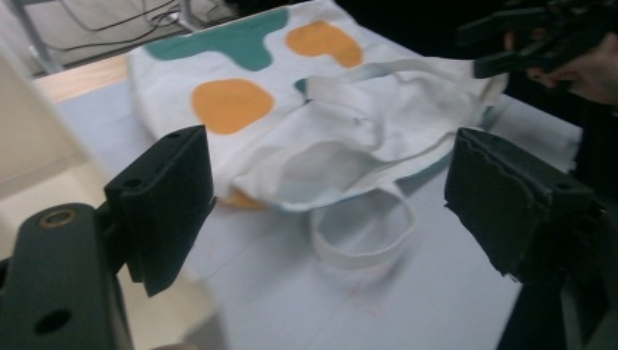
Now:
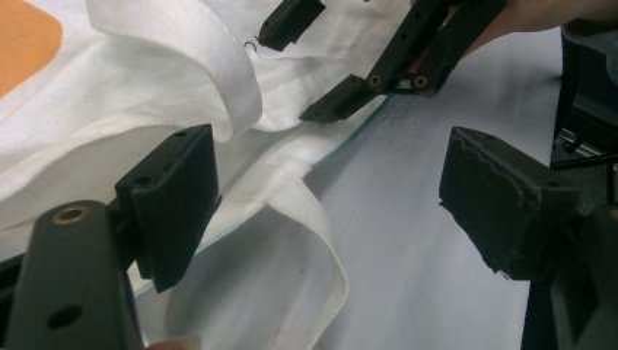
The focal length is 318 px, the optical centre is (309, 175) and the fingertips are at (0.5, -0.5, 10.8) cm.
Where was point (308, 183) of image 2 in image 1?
[398, 184]
